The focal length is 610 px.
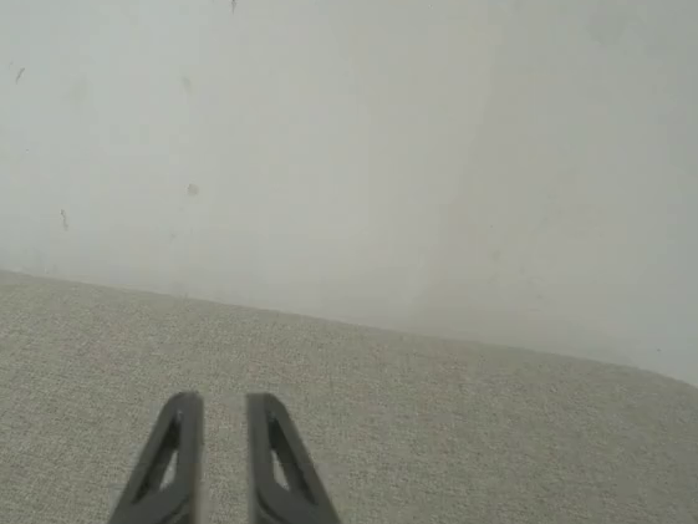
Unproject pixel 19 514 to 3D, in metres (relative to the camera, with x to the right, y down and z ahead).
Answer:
(-0.140, 0.108, 0.233)

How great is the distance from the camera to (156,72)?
494 millimetres

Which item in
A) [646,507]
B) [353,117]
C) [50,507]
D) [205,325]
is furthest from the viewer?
[353,117]

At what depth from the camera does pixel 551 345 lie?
0.602 m

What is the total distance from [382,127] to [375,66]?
0.153ft

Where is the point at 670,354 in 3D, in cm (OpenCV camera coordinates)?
(28.1, 8.4, 60.3)

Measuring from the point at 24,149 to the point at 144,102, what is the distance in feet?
0.413

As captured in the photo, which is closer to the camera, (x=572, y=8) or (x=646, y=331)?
(x=572, y=8)

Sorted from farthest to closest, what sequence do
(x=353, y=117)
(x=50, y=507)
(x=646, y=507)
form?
(x=353, y=117)
(x=646, y=507)
(x=50, y=507)

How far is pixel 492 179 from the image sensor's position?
1.752 feet

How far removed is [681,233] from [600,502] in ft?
0.963

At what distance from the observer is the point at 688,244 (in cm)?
55.6

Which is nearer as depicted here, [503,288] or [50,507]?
[50,507]

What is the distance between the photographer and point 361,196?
541 millimetres

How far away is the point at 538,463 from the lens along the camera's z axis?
350 mm

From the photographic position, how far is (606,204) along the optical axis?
542 mm

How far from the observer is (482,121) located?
0.512 m

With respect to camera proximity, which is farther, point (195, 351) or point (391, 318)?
point (391, 318)

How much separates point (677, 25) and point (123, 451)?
0.459 meters

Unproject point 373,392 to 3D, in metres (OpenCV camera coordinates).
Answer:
(0.014, 0.079, 0.377)

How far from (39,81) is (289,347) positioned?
0.317 metres

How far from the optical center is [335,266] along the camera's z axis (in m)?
0.571

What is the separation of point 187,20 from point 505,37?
0.233 m
